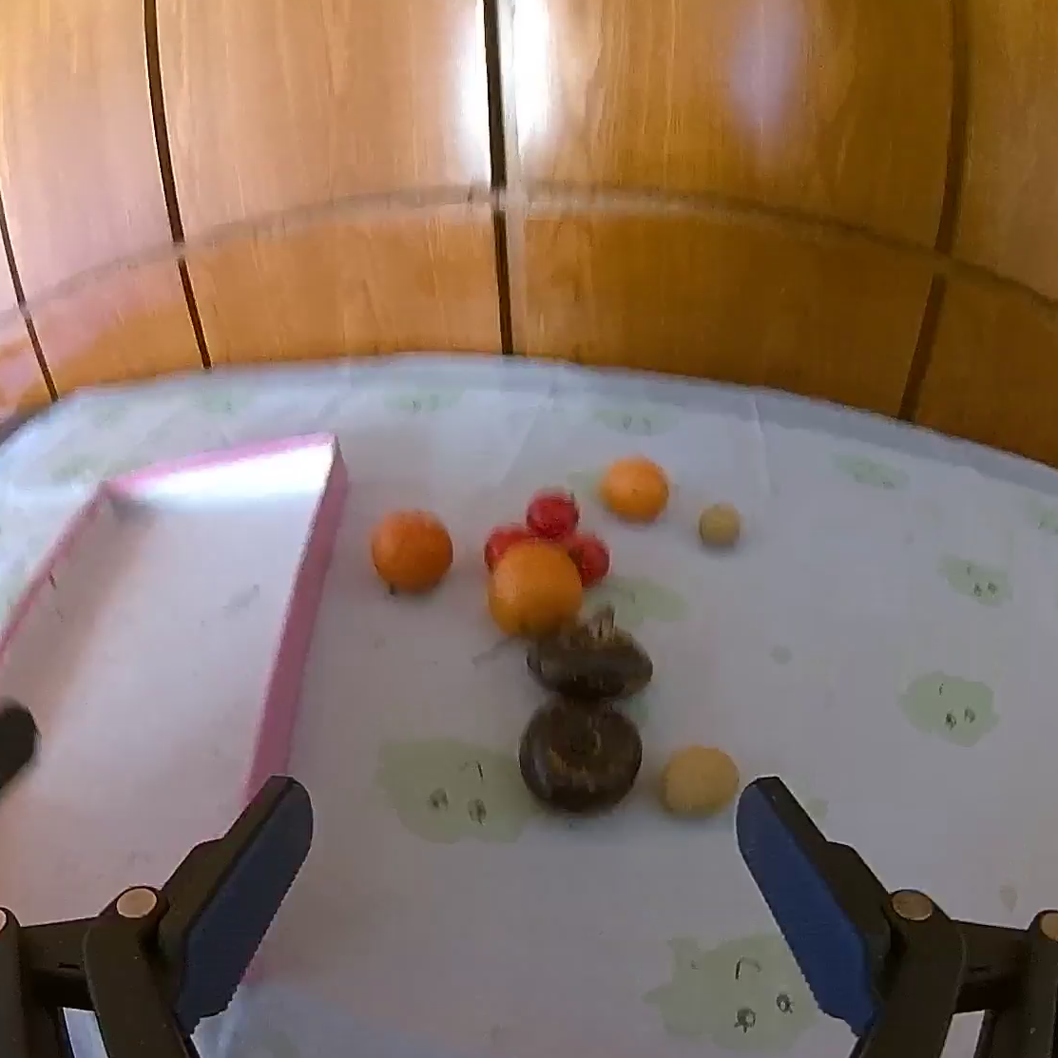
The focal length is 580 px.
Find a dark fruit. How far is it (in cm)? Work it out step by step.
Position in the image: (581, 756)
Edge pixels: (519, 750), (639, 766)
Apparent size = sqrt((639 - 519)^2 + (766 - 750)^2) = 121 px
Actual size: about 3.8 cm
Distance = focal length * actual size / apparent size = 580 * 3.8 / 121 = 18.2 cm
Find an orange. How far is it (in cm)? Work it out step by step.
Position in the image: (633, 490)
Edge pixels: (604, 473), (666, 503)
Apparent size = sqrt((666 - 604)^2 + (503 - 473)^2) = 69 px
Actual size: about 3.4 cm
Distance = focal length * actual size / apparent size = 580 * 3.4 / 69 = 28.6 cm
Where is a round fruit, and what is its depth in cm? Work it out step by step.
Position in the image: (412, 546)
Edge pixels: (412, 510), (412, 592)
Apparent size = 592 - 510 = 82 px
Actual size: about 3.7 cm
Distance = focal length * actual size / apparent size = 580 * 3.7 / 82 = 26.2 cm
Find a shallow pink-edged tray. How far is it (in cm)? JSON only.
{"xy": [153, 648], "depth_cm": 23.2}
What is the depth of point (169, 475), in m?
0.315
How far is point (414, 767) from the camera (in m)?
0.193
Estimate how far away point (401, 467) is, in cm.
32.0
